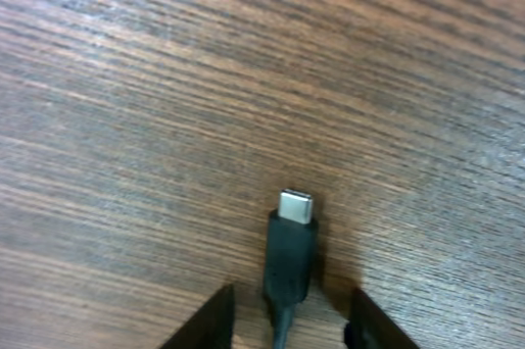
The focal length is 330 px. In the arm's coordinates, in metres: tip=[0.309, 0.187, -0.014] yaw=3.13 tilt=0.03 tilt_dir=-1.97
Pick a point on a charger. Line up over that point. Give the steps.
Charger: at (291, 259)
Where the gripper would land: (290, 304)
Offset right in the picture: about 0.001 m
Offset up in the picture: about 0.020 m
Picture right, in the arm's axes = (cos(yaw), sin(yaw)) = (cos(3.13), sin(3.13)) = (-1.000, 0.012)
Picture up, in the arm's axes = (-sin(yaw), cos(yaw)) = (-0.012, -1.000)
Move = offset right * picture right + offset up * picture up = 0.001 * (-1.000, 0.012) + 0.020 * (-0.012, -1.000) = (-0.001, -0.020) m
New position = tip + move = (0.309, 0.187) + (-0.001, -0.020) = (0.308, 0.167) m
Distance to move = sqrt((-0.001)^2 + (-0.020)^2) = 0.02002 m
Lined up before moving (within 0.02 m)? 0.02002 >= 0.02, so no
